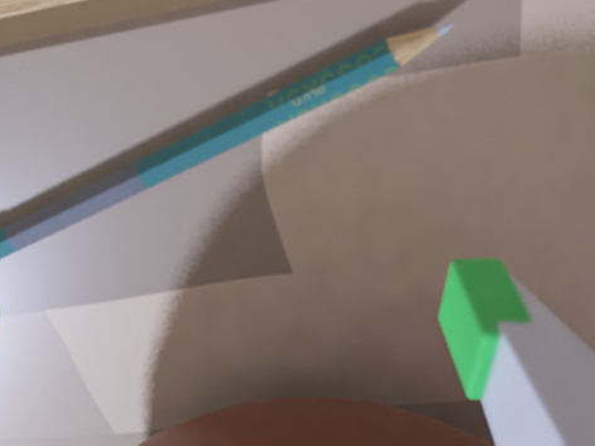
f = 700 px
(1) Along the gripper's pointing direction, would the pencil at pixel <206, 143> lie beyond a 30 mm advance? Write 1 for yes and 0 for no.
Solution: 1
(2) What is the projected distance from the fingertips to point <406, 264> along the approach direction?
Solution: 62 mm
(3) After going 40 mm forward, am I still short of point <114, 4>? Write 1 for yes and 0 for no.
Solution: 1
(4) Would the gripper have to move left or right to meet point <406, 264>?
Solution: right
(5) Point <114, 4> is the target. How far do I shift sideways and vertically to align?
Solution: 27 mm to the left, then 18 mm up
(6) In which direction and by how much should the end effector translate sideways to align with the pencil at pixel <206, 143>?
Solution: 3 mm to the left
